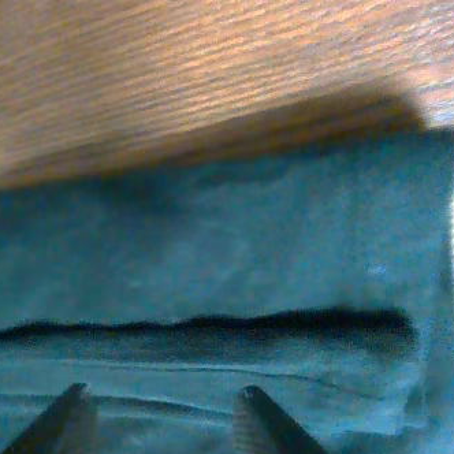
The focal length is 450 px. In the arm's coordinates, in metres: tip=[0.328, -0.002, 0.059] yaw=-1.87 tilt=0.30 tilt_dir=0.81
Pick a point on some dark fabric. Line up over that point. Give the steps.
Dark fabric: at (168, 285)
Spot straight below the gripper: (216, 287)
Offset right in the image ≈ -0.017 m
Offset up in the image ≈ -0.001 m
Image right, in the arm's axes = (cos(yaw), sin(yaw)) = (cos(-1.87), sin(-1.87)) = (-0.295, -0.956)
Image up, in the arm's axes = (-sin(yaw), cos(yaw)) = (0.956, -0.295)
Move = offset right · image right + offset up · image up = -0.017 · (-0.295, -0.956) + (-0.001) · (0.956, -0.295) = (0.004, 0.017) m
New position = tip + move = (0.328, -0.002) + (0.004, 0.017) = (0.332, 0.015) m
Distance to move = √(0.004² + 0.017²) = 0.017 m
Lined up already (within 0.02 m)? 0.017 < 0.02, so yes
